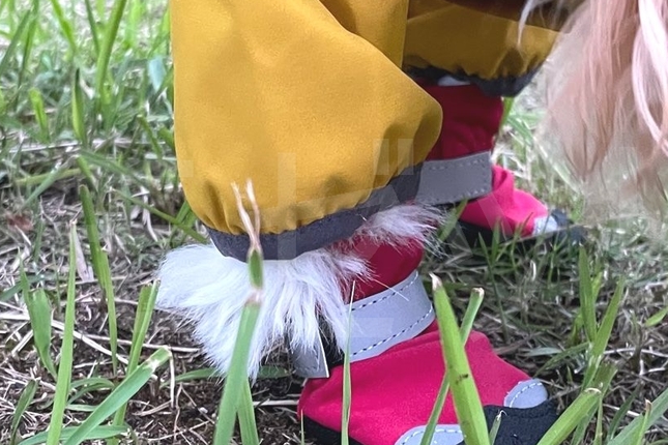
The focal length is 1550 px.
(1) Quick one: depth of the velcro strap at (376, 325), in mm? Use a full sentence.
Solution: The camera is separated from the velcro strap at (376, 325) by 392 mm.
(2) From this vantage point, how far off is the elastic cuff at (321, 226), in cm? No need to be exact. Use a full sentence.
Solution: The distance from the camera to the elastic cuff at (321, 226) is 35 cm.
